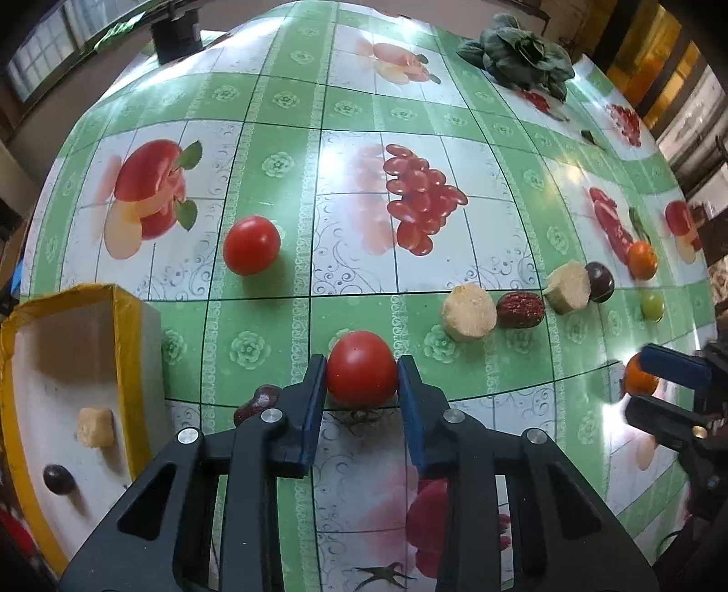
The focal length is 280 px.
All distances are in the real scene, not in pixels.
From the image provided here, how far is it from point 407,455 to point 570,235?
0.20m

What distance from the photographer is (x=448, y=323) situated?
13.1cm

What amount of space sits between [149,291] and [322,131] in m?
0.17

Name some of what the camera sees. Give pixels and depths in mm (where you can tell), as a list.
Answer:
- date (257, 401): 109 mm
- pale chunk (94, 427)
- box (123, 318): 91 mm
- red tomato (362, 380): 106 mm
- dark fruit (58, 478)

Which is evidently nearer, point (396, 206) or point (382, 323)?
point (382, 323)

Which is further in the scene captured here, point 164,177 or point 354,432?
point 164,177

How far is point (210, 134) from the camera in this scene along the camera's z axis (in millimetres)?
158

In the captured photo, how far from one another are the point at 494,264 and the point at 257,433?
0.500 feet

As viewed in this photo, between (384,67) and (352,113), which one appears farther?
(384,67)

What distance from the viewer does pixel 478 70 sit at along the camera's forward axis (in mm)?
260

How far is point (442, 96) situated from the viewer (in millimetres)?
221

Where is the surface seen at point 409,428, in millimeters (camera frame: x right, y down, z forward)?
(16, 43, 85)

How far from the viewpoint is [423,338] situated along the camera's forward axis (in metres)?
0.14

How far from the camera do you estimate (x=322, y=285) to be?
0.15 m

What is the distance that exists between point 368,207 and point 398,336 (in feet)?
0.26

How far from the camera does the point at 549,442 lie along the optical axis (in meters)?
0.06

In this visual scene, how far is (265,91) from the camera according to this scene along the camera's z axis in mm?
175

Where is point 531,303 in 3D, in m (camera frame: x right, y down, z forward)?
(0.092, 0.003, 0.132)
